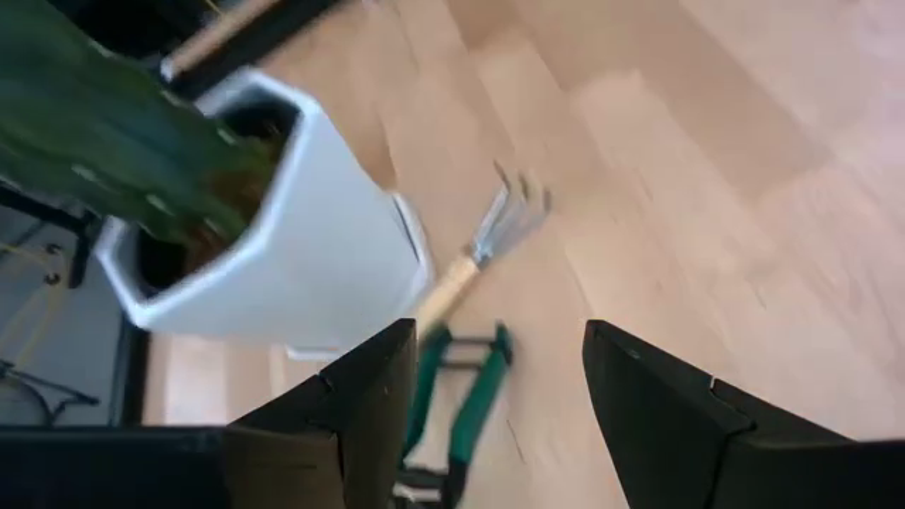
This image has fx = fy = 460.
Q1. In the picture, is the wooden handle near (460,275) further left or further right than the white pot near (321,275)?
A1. right

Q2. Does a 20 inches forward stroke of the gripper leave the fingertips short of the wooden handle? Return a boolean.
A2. false

